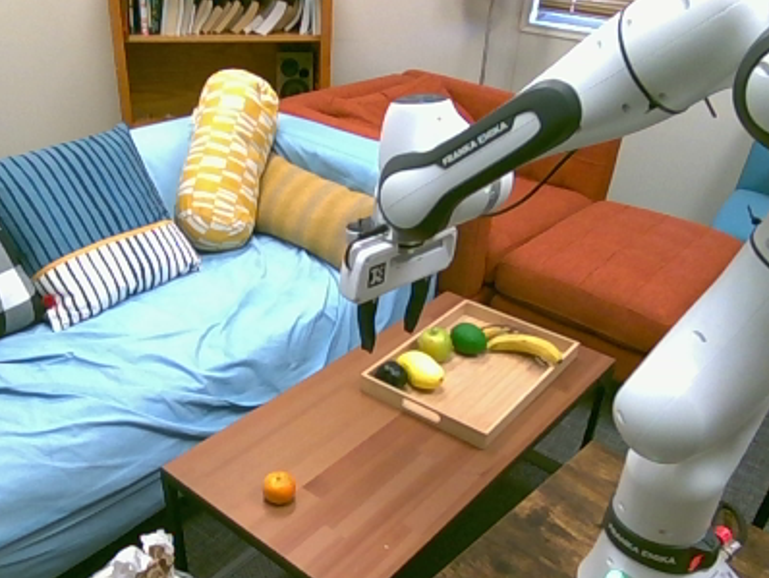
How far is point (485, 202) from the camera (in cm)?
90.9
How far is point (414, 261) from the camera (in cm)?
106.9
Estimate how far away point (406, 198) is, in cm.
85.4
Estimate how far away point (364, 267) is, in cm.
100.1
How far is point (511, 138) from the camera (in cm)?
76.7
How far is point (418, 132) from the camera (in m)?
0.931
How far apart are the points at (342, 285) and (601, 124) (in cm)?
39.1
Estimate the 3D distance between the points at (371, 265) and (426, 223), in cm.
16.1
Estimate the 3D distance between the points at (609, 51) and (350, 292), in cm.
42.6
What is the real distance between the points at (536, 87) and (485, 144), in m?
0.071
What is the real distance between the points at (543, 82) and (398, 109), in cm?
23.0
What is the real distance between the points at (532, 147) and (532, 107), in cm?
3.8
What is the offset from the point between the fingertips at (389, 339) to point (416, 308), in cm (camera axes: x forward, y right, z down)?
-0.9, 3.9, -4.5
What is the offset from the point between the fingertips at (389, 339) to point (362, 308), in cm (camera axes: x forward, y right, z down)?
-6.9, -4.5, -4.0
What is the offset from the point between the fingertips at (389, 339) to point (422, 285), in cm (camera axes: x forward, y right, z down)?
-2.6, 4.5, -7.8
